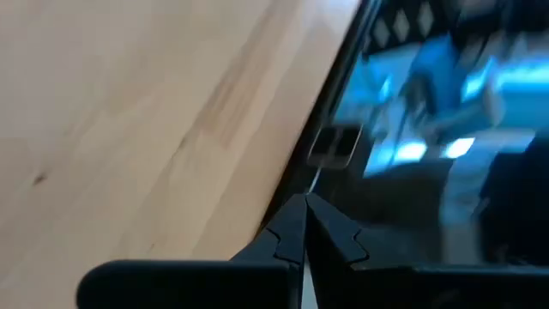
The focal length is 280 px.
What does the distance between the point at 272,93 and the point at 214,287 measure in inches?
8.62

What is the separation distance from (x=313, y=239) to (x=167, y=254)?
0.13 meters

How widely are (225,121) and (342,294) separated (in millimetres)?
166

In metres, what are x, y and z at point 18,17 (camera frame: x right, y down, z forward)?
(-0.121, -0.065, 0.129)

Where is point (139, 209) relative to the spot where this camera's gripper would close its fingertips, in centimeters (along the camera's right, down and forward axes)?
(-9.3, 1.2, 5.7)

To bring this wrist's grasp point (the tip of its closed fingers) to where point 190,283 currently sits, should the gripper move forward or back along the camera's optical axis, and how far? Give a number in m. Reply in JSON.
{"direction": "back", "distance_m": 0.075}

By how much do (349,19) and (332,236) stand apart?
12.74 inches

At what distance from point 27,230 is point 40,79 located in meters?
0.07

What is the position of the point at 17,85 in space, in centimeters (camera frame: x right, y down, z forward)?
(-12.2, -3.4, 12.9)

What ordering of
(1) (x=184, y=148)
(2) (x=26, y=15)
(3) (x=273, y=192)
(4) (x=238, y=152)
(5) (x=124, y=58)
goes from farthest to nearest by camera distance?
1. (3) (x=273, y=192)
2. (4) (x=238, y=152)
3. (1) (x=184, y=148)
4. (5) (x=124, y=58)
5. (2) (x=26, y=15)

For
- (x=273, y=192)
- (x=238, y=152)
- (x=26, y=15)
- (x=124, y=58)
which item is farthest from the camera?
(x=273, y=192)

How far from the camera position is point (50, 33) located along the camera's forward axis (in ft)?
0.45

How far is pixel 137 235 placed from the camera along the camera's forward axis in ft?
0.54

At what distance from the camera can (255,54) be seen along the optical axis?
227 millimetres

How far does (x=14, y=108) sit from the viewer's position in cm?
12.8

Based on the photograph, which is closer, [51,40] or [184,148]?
[51,40]

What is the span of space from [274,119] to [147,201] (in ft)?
0.40

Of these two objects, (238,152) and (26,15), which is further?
(238,152)

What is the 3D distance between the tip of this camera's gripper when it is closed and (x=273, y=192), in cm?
13.6

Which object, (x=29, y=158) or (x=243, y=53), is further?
(x=243, y=53)

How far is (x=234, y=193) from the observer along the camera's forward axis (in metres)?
0.21

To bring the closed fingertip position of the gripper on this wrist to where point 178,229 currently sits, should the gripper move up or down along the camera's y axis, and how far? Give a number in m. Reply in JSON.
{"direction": "down", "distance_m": 0.029}

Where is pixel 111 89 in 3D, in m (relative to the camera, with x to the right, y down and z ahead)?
(-0.094, -0.038, 0.155)

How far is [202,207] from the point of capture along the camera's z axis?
196 mm

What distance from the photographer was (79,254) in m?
0.14

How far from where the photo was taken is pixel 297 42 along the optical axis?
26.3 centimetres

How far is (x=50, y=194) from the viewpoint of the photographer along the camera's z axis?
137 mm
